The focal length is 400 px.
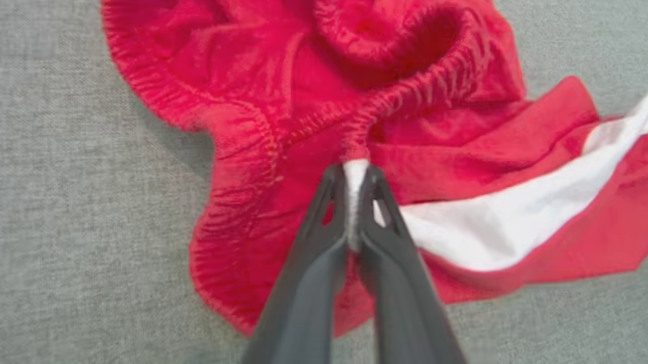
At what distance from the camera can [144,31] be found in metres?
0.125

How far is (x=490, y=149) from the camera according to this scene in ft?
0.466

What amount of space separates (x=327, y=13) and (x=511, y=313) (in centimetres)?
13.7

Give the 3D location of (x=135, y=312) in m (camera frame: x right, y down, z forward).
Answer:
(-0.055, 0.038, 0.119)

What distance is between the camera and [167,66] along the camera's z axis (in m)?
0.127

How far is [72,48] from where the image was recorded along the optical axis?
13.7 cm

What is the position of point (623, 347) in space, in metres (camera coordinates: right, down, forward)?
(0.137, 0.076, 0.173)

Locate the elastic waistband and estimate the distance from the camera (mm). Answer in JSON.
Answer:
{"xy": [230, 111], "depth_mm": 115}

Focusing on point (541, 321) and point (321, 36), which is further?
point (541, 321)

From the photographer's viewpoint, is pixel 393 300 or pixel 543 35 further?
pixel 543 35

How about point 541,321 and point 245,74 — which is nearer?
point 245,74

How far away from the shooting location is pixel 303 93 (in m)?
0.122

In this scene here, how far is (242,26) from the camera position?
4.76 inches

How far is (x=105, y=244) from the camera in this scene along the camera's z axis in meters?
0.122

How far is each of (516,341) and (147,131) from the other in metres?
0.161

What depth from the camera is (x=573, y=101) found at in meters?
0.164

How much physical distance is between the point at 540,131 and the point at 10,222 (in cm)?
18.6

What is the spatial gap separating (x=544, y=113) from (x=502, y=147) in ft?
0.102
